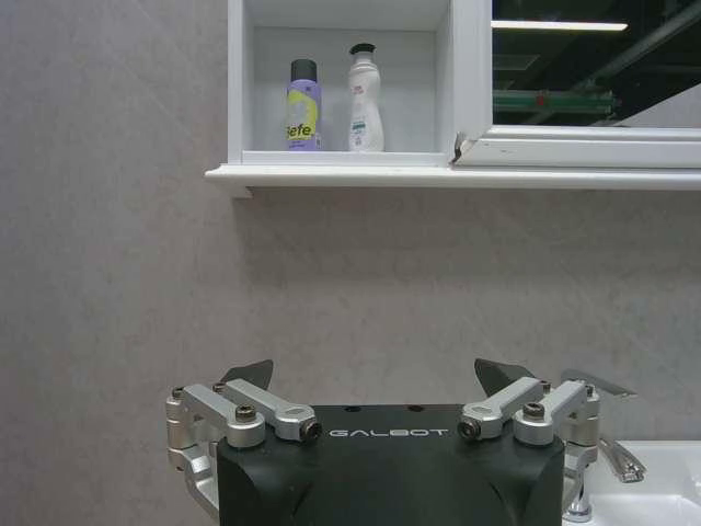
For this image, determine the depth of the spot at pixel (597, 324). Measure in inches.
About 25.4 inches.
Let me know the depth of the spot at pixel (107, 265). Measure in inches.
About 24.4 inches.
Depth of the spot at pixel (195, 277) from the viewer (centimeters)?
About 62.3 centimeters.
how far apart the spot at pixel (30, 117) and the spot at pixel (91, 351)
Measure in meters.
About 0.350 meters.
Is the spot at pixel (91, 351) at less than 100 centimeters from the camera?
Yep.
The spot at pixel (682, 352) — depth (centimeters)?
About 65.2 centimeters.
